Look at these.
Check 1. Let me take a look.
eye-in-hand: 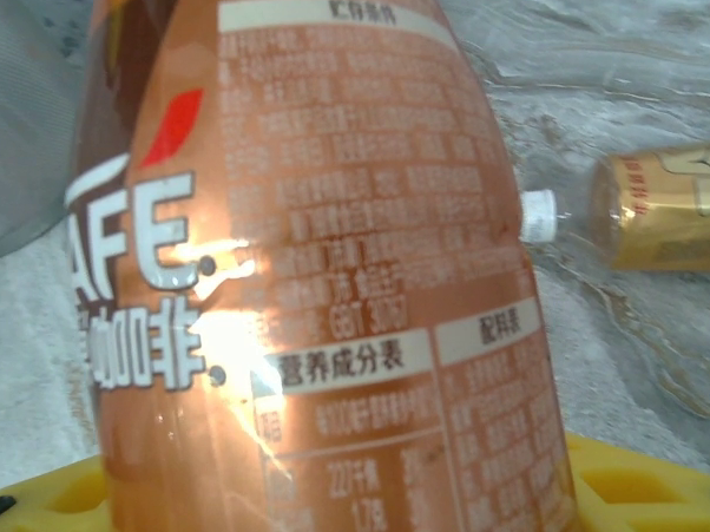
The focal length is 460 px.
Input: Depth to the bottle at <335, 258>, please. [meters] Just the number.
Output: 0.053
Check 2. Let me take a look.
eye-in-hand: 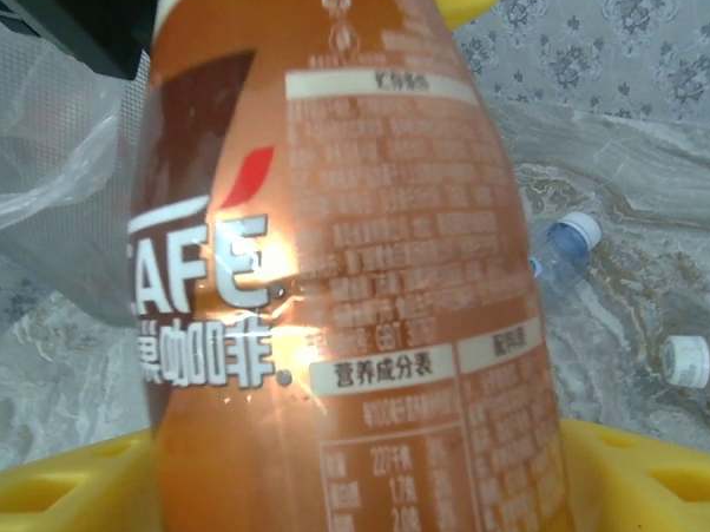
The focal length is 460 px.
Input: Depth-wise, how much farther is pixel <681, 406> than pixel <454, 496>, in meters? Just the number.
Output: 0.234
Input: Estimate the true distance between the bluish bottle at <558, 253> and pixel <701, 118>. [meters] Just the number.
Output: 0.239
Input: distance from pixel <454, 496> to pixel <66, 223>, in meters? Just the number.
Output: 0.366
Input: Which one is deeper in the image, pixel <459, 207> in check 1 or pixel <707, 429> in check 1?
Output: pixel <707, 429> in check 1
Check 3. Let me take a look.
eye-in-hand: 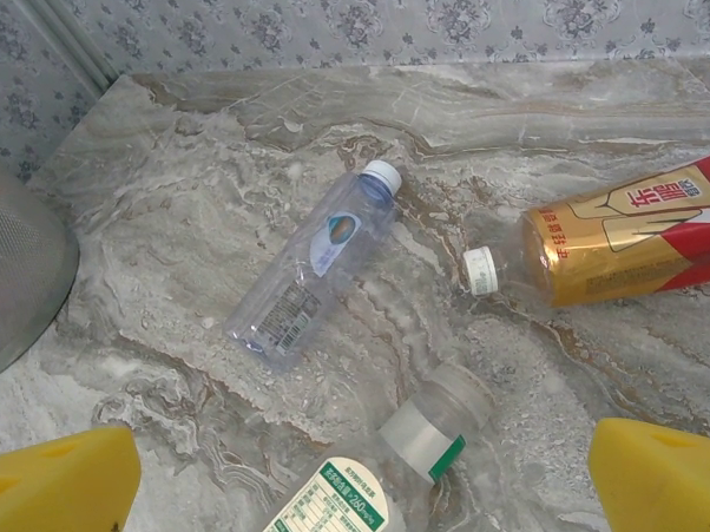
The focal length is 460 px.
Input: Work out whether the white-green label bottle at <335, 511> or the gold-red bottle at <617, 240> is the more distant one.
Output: gold-red bottle
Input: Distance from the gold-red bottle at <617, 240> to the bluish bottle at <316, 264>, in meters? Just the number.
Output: 0.189
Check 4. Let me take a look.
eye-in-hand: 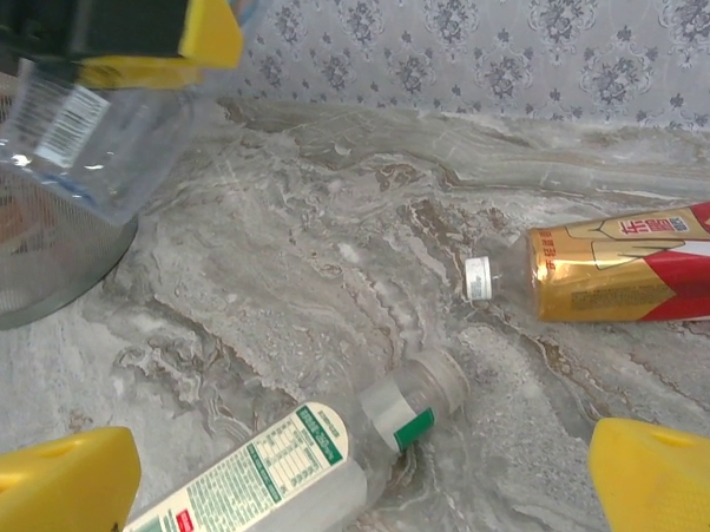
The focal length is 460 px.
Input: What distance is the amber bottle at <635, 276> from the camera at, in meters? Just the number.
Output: 0.276
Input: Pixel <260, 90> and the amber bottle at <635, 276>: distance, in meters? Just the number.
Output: 0.626
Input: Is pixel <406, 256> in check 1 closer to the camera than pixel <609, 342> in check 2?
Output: Yes.
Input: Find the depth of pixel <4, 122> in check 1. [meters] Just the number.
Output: 0.342
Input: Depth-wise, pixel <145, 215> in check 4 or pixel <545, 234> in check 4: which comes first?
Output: pixel <545, 234> in check 4
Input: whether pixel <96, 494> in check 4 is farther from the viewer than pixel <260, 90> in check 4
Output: No.
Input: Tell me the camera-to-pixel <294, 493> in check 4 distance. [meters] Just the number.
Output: 0.222
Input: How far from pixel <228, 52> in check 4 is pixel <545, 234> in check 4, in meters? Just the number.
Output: 0.220
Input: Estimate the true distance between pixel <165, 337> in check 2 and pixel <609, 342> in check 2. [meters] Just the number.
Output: 0.339
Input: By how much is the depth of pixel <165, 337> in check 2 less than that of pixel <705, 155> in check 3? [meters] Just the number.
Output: 0.288
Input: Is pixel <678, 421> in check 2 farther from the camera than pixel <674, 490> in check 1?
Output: Yes.
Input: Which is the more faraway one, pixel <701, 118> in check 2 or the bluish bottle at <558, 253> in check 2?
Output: pixel <701, 118> in check 2
